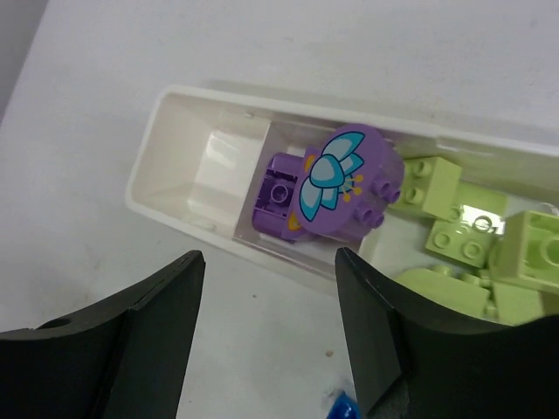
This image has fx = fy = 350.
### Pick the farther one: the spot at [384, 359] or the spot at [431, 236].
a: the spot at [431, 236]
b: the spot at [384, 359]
a

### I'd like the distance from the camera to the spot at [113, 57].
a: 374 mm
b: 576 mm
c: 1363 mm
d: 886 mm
a

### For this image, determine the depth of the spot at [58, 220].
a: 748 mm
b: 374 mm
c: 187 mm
b

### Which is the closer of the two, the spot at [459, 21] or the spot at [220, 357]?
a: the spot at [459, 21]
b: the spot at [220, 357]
a

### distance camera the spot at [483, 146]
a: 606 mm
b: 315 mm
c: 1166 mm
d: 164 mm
d

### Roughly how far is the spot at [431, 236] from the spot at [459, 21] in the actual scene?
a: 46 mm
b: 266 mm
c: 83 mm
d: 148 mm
d

